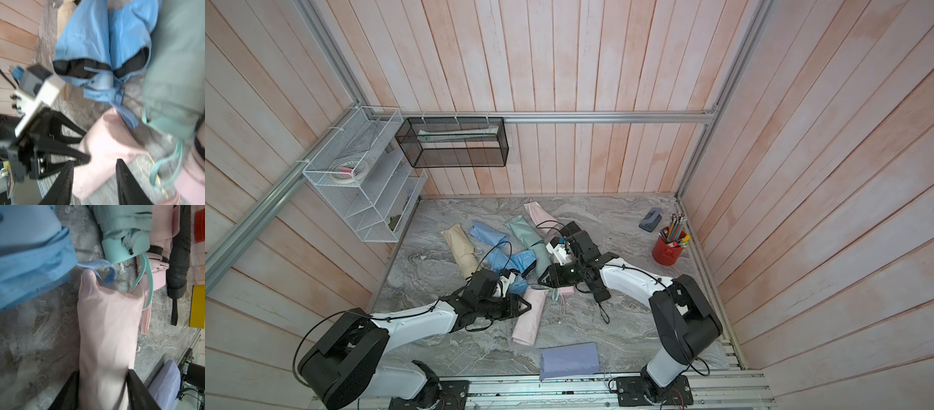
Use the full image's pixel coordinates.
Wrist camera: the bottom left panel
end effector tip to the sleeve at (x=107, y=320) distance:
5 centimeters.
